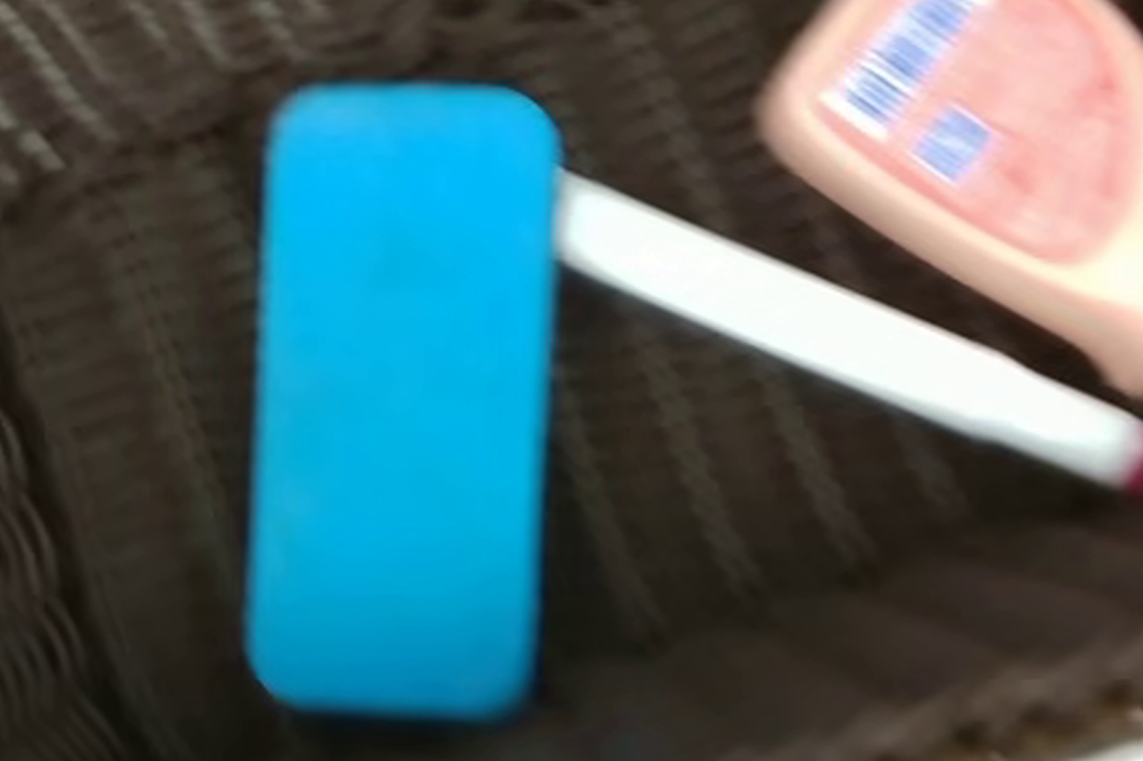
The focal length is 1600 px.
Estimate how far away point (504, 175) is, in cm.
27.9
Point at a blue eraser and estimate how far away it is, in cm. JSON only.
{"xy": [409, 396], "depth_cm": 28.1}
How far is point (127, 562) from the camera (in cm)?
31.4
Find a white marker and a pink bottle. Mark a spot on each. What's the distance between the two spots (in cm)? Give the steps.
White marker: at (836, 335), depth ~ 29.5 cm
Pink bottle: at (1036, 125), depth ~ 28.2 cm
Difference across the image ~ 4.7 cm
Depth difference = 29.5 - 28.2 = 1.3 cm
Straight-line distance = sqrt(difference across the image**2 + depth difference**2) = sqrt(4.7**2 + 1.3**2) = 4.9 cm
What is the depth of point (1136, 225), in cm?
28.0
